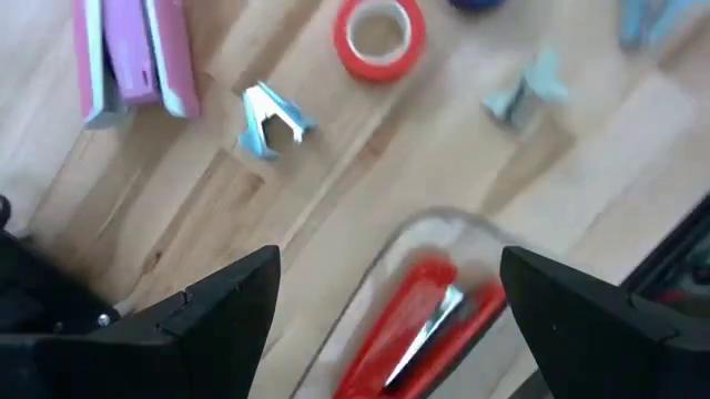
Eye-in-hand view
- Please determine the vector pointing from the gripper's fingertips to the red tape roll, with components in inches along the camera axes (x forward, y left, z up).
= (5.5, -0.2, 4.4)
